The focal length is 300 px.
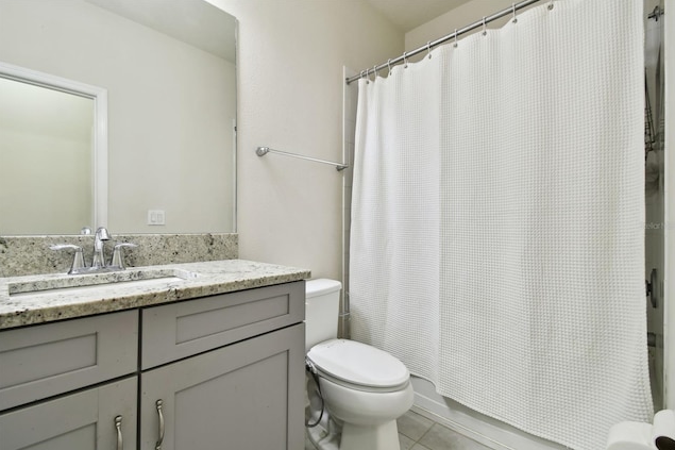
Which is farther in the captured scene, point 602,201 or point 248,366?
point 602,201

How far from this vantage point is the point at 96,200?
40.7 inches

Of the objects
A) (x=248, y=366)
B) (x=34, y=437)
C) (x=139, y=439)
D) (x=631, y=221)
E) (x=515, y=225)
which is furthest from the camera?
(x=515, y=225)

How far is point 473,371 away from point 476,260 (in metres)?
0.51

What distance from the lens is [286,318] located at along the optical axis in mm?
950

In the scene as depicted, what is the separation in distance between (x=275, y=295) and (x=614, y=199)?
1.22 m

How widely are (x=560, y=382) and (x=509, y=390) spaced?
0.66 ft

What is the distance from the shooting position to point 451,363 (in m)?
1.46

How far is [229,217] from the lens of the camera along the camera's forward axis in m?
1.36

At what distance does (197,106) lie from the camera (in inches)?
50.7

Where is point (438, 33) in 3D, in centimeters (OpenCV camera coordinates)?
(71, -134, 213)

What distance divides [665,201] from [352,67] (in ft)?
5.47

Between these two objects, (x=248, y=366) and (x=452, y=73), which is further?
(x=452, y=73)

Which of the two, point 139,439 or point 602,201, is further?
point 602,201

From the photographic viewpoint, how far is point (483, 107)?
1389mm

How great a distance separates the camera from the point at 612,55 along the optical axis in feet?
3.53

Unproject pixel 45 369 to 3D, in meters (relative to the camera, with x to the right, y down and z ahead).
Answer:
(-0.55, 0.27, 0.57)

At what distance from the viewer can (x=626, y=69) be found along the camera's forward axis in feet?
3.46

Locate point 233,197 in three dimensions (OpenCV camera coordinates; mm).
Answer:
(-472, -125, 1373)

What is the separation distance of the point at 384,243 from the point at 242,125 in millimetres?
969

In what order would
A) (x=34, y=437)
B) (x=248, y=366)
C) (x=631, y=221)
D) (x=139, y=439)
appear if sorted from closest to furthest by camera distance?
(x=34, y=437), (x=139, y=439), (x=248, y=366), (x=631, y=221)

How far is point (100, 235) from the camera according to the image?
0.97m

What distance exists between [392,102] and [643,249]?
1.27 metres
